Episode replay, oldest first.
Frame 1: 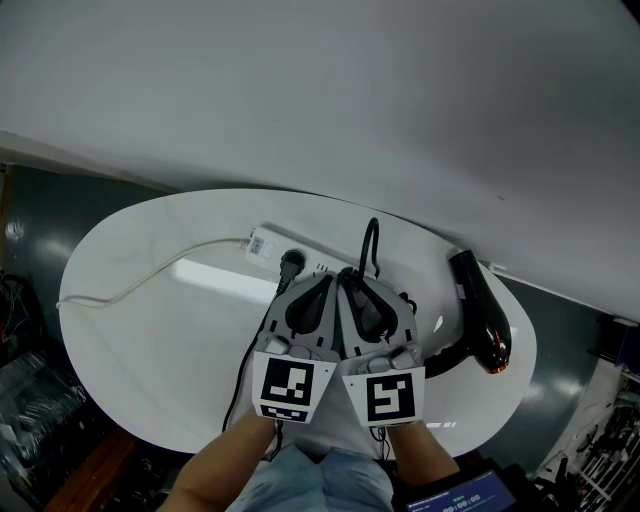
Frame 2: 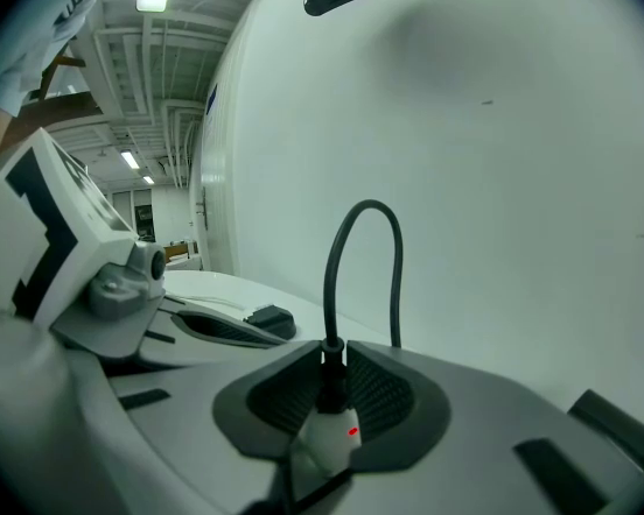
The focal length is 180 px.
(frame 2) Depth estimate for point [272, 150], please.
Roughly 39.9 cm

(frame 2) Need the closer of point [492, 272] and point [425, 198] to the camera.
Point [492, 272]

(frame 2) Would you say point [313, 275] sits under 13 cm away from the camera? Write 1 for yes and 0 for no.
0

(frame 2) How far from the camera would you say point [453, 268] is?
Roughly 12.4 cm

